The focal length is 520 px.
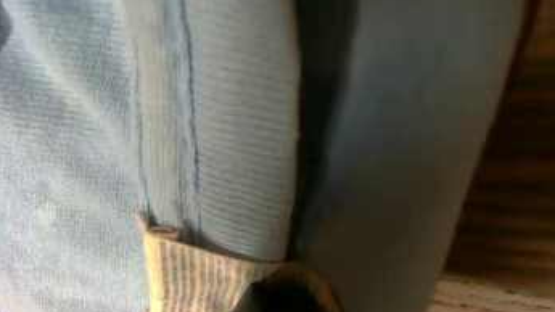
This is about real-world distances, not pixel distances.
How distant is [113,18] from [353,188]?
4.3 cm

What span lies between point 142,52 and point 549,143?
0.06 meters

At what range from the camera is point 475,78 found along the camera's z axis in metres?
0.07

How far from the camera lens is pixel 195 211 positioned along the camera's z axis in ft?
0.26

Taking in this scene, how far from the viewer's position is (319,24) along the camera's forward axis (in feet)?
0.22

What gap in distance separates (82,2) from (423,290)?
7.2 cm

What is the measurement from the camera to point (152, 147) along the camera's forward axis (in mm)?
77

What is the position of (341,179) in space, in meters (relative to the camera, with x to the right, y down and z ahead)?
(0.010, 0.003, 0.078)

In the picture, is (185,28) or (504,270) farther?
(504,270)

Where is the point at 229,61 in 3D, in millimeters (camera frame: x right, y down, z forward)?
(-6, -12, 67)

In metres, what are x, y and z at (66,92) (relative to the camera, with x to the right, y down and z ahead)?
(-0.033, -0.010, 0.080)

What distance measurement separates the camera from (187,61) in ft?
0.22

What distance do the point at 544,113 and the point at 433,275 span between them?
0.04 meters

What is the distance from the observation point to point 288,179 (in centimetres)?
7.6

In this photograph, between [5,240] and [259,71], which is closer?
[259,71]

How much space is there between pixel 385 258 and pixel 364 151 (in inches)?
0.79

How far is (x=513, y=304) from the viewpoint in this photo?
0.293 ft

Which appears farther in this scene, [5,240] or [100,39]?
[5,240]

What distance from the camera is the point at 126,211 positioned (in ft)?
0.29

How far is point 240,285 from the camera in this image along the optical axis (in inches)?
3.35
